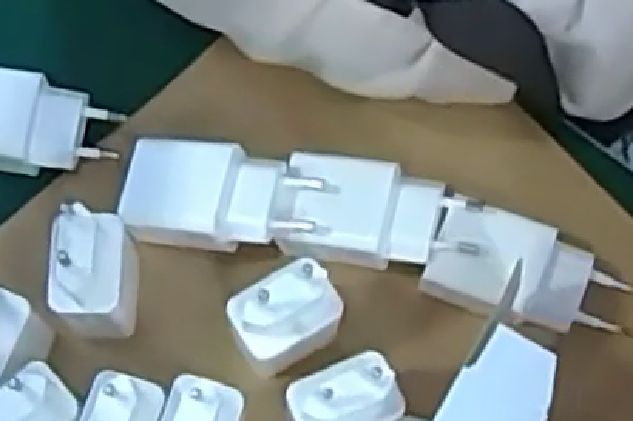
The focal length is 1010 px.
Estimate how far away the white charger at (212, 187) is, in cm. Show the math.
Opposite edges: (119, 193), (276, 193)
Physical size ≈ 6.4 cm
Size in the image = 276 − 119 = 157 px
Depth = focal length × physical size / size in the image = 1010 × 6.4 / 157 = 41.2 cm
